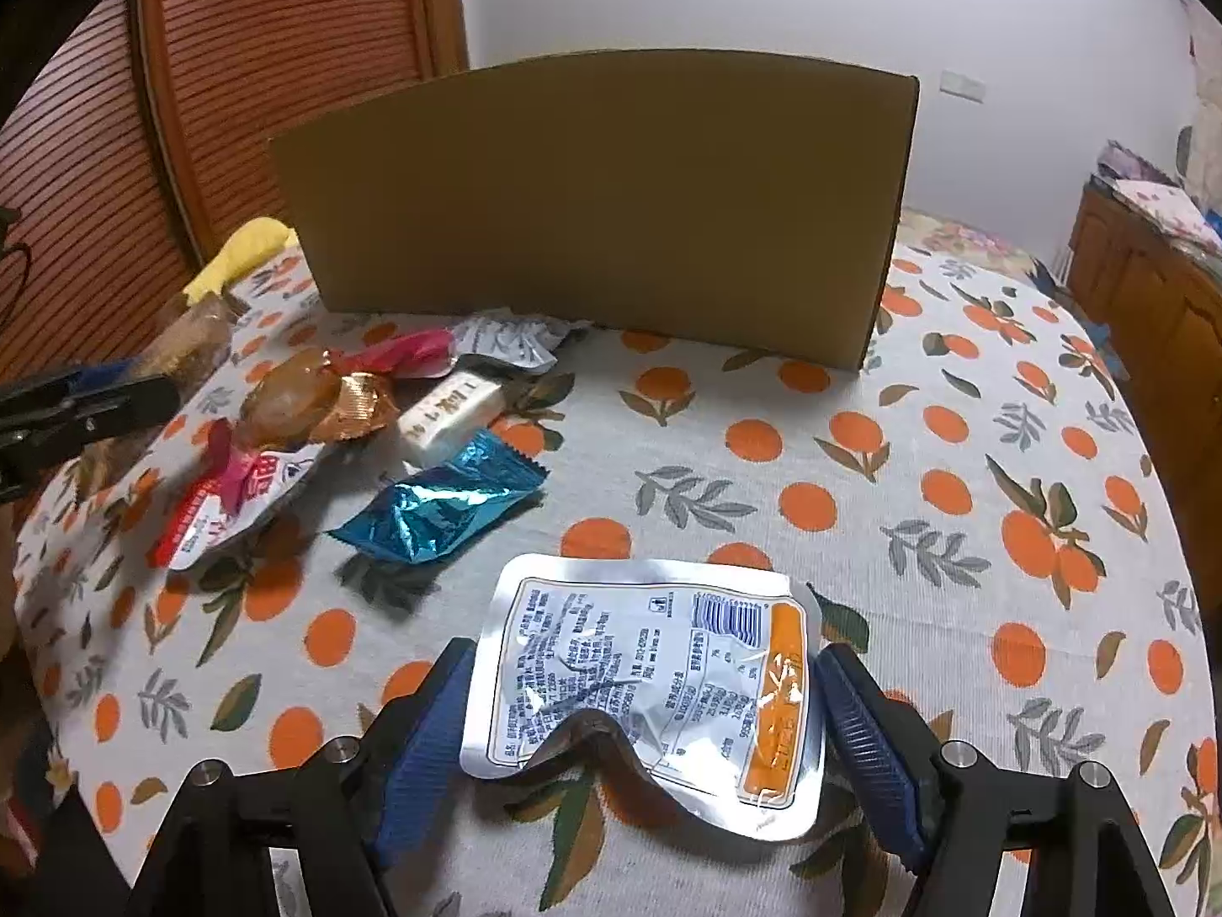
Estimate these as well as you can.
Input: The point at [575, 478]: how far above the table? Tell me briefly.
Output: Its height is 0.0 cm.
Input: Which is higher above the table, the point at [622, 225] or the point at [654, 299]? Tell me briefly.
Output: It's the point at [622, 225].
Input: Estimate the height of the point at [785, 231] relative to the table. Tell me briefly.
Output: It's 5.8 cm up.
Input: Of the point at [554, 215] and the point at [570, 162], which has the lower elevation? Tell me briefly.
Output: It's the point at [554, 215].
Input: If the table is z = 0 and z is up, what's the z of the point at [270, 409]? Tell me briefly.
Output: Its height is 3.0 cm.
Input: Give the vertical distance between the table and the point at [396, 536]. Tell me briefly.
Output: Its height is 1.9 cm.
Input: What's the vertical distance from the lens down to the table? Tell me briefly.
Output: The camera is at 12.3 cm.
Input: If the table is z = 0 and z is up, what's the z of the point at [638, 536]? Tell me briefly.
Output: Its height is 0.0 cm.
